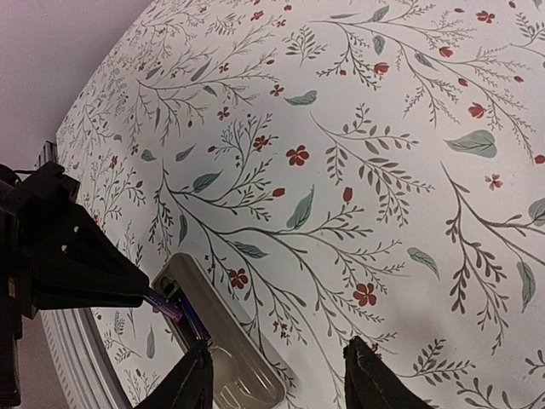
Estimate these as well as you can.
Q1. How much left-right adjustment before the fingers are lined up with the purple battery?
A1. 8.2 cm to the left

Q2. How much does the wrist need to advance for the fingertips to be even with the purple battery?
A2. Around 7.4 cm

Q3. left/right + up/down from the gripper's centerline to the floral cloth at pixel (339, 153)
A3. 4.3 cm to the right; 3.6 cm up

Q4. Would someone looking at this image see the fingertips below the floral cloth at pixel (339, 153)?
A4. Yes

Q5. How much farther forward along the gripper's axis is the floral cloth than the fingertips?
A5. Around 12.3 cm

